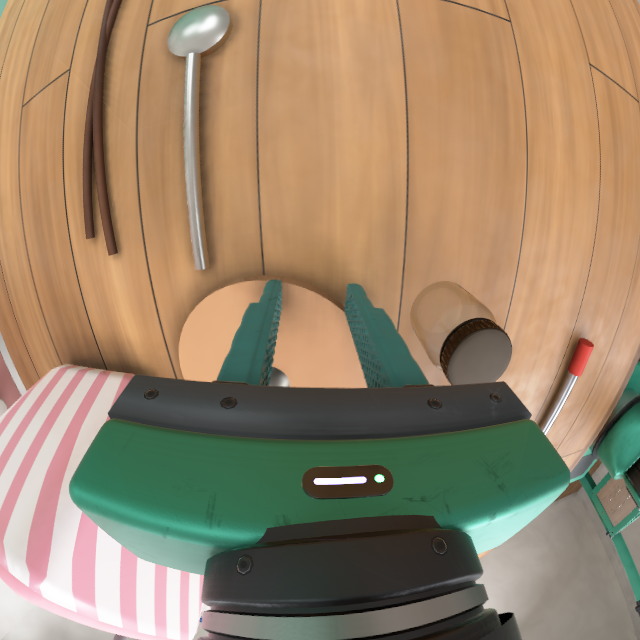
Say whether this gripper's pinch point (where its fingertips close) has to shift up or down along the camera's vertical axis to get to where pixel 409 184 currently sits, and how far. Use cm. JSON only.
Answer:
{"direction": "up", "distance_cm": 8.2}

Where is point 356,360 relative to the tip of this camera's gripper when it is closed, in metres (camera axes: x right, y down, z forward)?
(0.035, 0.051, 0.020)

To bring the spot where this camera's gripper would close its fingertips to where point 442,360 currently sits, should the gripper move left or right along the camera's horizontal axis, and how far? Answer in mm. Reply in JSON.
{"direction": "right", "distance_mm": 81}

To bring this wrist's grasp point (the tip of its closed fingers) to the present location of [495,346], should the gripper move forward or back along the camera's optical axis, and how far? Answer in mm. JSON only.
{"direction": "back", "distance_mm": 63}

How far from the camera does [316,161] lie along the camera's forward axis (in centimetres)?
17.8

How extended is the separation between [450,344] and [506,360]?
0.141ft

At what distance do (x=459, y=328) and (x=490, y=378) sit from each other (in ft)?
0.136

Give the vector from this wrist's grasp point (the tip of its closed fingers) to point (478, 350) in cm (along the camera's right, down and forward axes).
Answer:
(9.8, 3.6, -6.1)

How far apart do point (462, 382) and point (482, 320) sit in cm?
4.0

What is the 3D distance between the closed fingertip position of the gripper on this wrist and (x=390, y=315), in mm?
67

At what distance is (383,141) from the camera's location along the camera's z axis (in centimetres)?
16.9

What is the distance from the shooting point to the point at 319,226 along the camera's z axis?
199mm

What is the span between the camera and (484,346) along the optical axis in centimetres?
14.5

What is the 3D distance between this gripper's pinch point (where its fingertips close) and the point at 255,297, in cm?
4.5

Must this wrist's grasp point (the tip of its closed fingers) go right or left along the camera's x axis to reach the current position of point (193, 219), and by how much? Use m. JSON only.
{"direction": "left", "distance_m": 0.091}

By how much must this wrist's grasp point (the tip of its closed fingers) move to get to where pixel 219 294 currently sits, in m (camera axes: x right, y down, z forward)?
(-0.074, -0.002, 0.001)

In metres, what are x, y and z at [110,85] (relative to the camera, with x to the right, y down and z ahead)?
(-0.195, -0.218, 0.139)

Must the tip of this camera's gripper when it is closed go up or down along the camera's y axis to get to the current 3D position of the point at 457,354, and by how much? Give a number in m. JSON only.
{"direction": "down", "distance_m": 0.038}

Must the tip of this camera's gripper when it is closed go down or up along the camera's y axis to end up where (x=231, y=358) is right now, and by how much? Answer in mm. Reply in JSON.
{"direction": "down", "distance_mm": 33}

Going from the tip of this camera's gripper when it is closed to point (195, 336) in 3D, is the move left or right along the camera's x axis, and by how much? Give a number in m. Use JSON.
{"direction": "left", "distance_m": 0.103}
